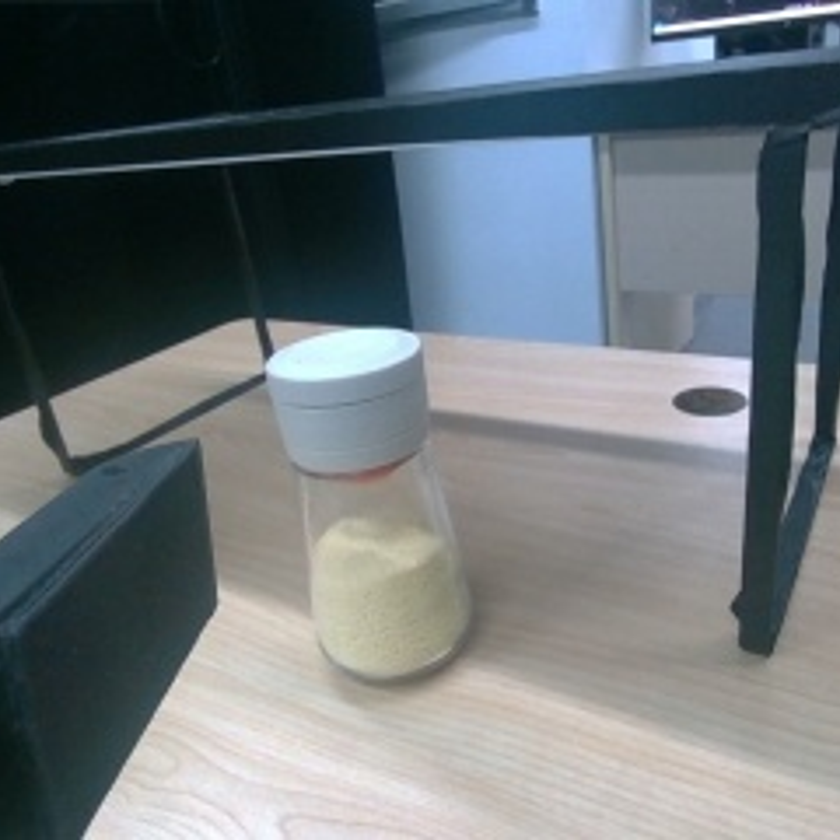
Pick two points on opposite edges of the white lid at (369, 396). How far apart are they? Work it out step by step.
Real span ~ 6.6 cm
Edges: (277, 415), (425, 385)
Apparent span = sqrt((425 - 277)**2 + (415 - 385)**2) = 151 px
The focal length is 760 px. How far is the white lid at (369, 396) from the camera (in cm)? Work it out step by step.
Distance = focal length * real span / apparent span = 760 * 6.6 / 151 = 33.2 cm
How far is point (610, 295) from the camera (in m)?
1.97
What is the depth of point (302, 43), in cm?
170.0
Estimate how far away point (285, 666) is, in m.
0.40
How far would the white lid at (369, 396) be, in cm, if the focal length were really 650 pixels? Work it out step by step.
Distance = focal length * real span / apparent span = 650 * 6.6 / 151 = 28.4 cm
